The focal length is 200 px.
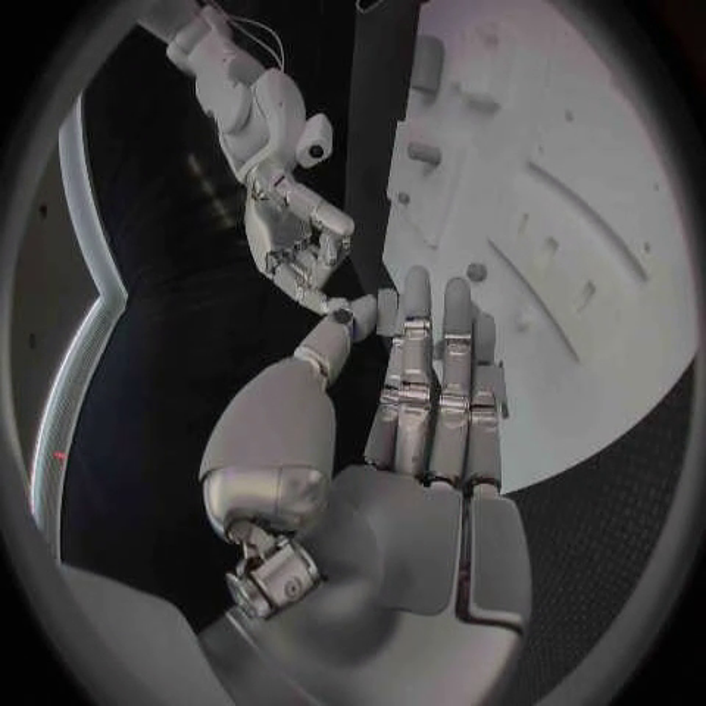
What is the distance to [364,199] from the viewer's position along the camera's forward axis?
1.527 feet

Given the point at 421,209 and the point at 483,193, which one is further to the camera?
the point at 421,209

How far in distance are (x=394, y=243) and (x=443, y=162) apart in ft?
0.563

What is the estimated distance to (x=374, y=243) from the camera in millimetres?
441

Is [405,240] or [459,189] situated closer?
[459,189]

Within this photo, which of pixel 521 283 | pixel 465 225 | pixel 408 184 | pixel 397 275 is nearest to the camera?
pixel 521 283

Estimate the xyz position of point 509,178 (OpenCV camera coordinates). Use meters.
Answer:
(0.125, -0.112, 0.108)

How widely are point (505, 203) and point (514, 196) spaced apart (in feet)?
0.033

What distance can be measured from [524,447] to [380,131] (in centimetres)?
47.0

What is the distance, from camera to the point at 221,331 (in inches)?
34.50

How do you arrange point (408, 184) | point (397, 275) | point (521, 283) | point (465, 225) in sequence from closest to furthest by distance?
point (521, 283), point (465, 225), point (408, 184), point (397, 275)

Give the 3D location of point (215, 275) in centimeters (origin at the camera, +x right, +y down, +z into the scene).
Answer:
(-95.5, -41.4, 111.7)

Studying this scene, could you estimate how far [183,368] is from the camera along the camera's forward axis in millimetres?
738

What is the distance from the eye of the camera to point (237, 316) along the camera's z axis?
3.062 feet

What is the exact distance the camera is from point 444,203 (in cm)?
18.1

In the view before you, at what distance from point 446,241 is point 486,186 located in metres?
0.076

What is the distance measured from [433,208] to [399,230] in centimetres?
11.6

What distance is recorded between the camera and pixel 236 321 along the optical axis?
0.919m

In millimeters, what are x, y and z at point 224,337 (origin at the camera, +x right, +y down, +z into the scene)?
(-653, -56, 860)

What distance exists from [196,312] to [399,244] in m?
1.186

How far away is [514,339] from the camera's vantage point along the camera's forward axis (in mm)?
140

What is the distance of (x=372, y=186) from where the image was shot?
0.393 metres
